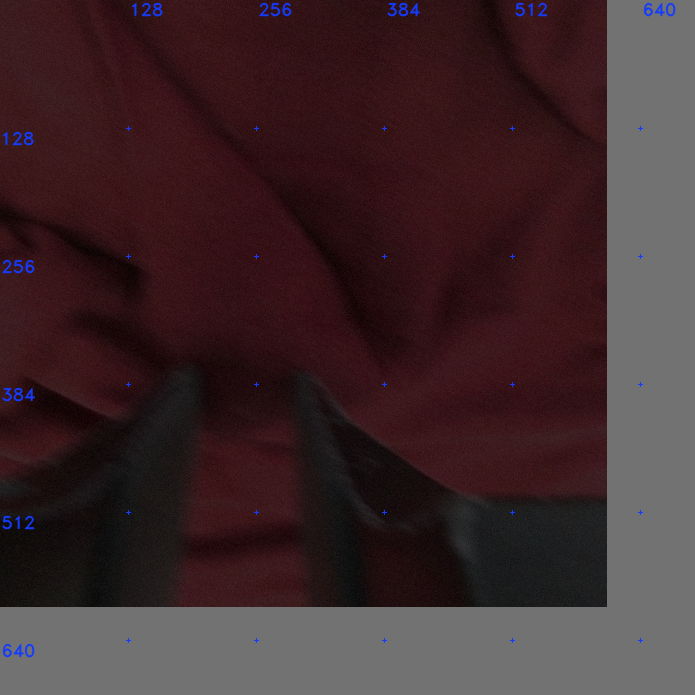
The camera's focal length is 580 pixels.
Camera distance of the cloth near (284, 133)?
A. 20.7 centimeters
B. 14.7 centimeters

B.

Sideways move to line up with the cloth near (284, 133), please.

1.0 centimeters to the right.

